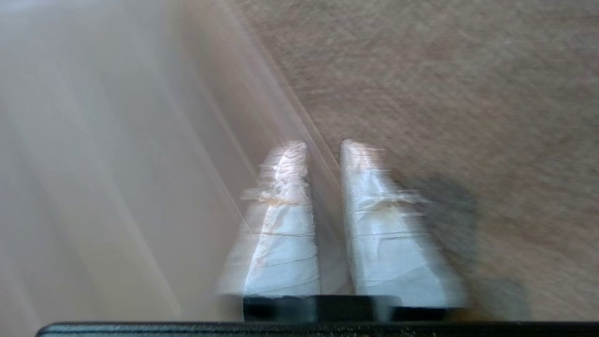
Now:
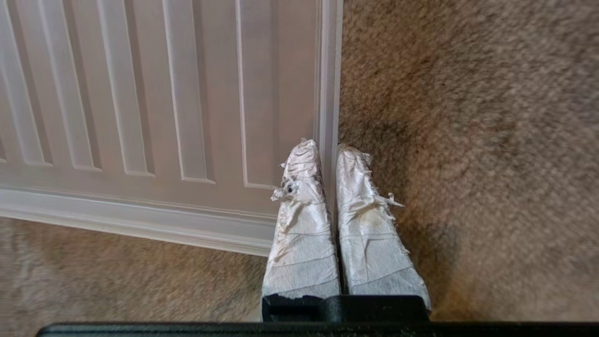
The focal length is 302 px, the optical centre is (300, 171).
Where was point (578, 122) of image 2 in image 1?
out of view
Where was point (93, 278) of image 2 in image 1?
out of view
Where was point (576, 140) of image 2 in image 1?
out of view
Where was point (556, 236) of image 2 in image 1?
out of view
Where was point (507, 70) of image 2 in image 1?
out of view
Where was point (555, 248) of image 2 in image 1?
out of view
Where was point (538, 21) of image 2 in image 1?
out of view
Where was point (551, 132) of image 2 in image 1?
out of view
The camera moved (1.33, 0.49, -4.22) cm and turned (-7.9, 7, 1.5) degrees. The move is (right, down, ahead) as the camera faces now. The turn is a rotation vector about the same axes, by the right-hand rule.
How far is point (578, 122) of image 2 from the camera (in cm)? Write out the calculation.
In image 1: out of view, so can't triangulate
Depth by eye ≈ 12.7 cm
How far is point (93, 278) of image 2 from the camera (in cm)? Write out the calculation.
In image 1: out of view, so can't triangulate
Depth by eye ≈ 22.4 cm
